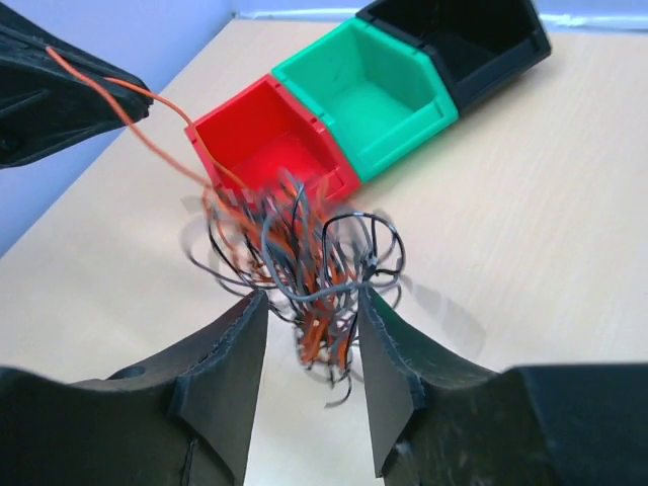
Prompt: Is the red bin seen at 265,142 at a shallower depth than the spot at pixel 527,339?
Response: No

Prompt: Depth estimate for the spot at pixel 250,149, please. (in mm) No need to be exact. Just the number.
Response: 502

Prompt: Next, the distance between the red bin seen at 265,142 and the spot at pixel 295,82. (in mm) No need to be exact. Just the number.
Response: 81

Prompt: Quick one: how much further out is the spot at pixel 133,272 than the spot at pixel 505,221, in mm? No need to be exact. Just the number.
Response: 122

